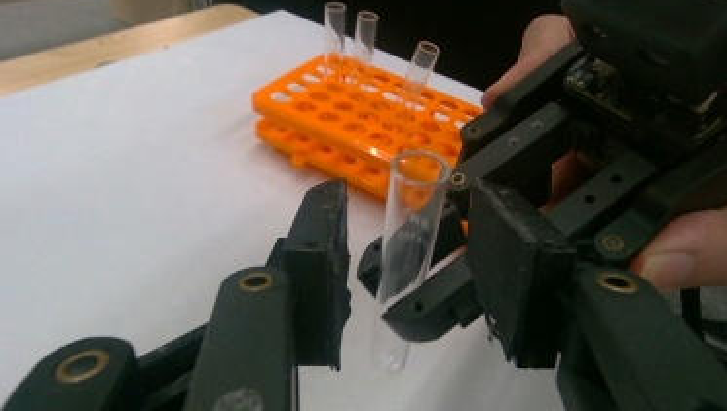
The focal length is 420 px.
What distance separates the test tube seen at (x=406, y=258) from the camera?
4.9 in.
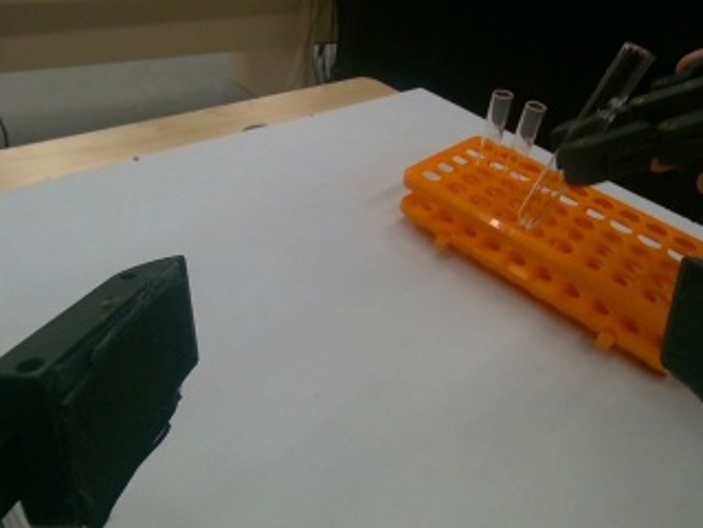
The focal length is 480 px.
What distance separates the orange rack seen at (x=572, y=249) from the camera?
12.9 in.
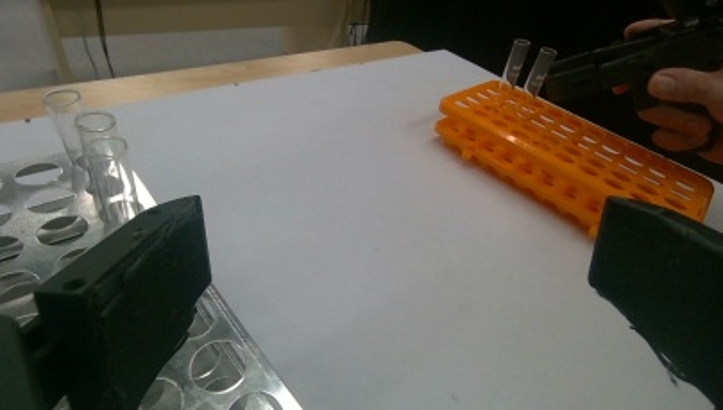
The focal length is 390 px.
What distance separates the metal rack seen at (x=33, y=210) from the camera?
6.8 in.
